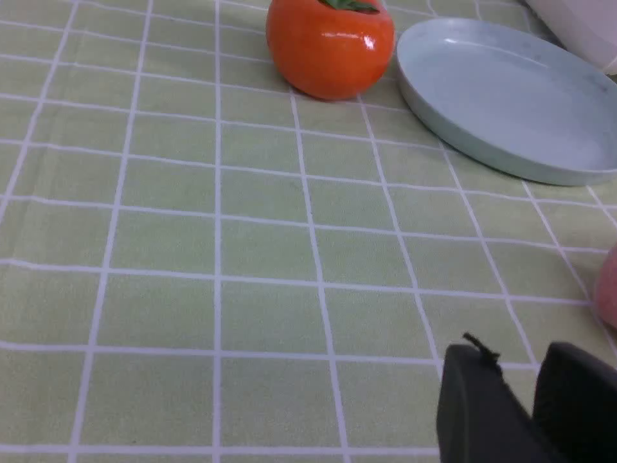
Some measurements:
Behind pixel (420, 166), at a greater camera distance, sits pixel (527, 60), by fourteen centimetres.
Of pixel (18, 81) and pixel (581, 63), nearest the camera position is pixel (18, 81).
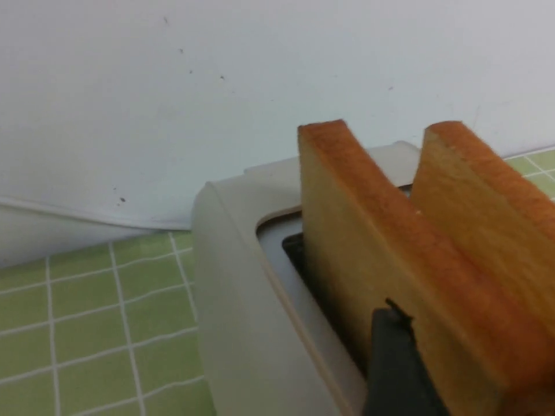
Of pixel (23, 156) and pixel (493, 195), nearest the camera position is pixel (493, 195).
